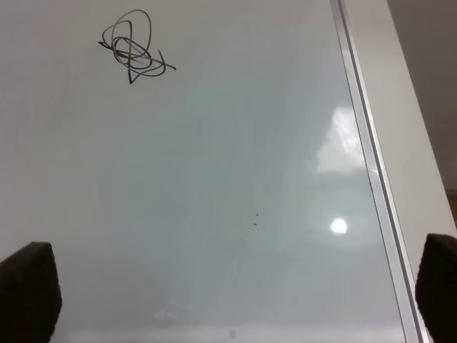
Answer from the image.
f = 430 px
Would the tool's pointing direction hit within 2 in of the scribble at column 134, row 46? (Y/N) N
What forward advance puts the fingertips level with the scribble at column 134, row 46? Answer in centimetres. 41.6 cm
